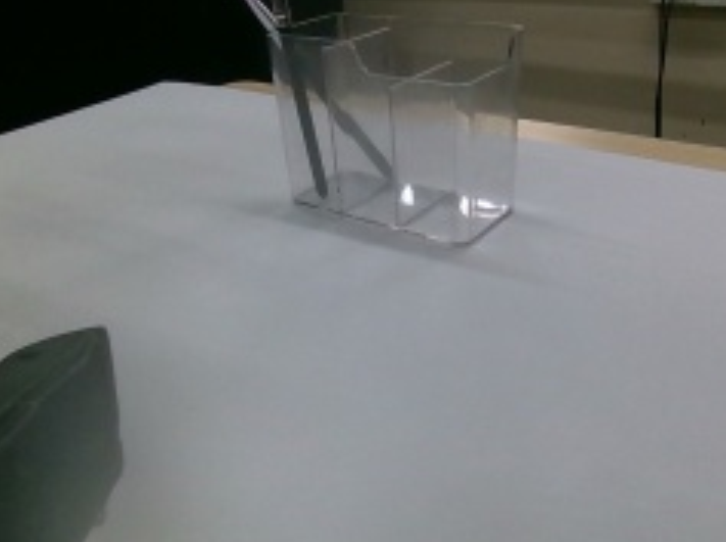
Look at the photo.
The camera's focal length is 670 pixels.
At what distance from the camera does the organizer seen at (399, 124) appear? Report lengths in centimeters. Tell me briefly.
Approximately 33.1 cm.
Before I pick it up, is the organizer seen at (399, 124) wider than 30 cm? Answer yes or no.
No
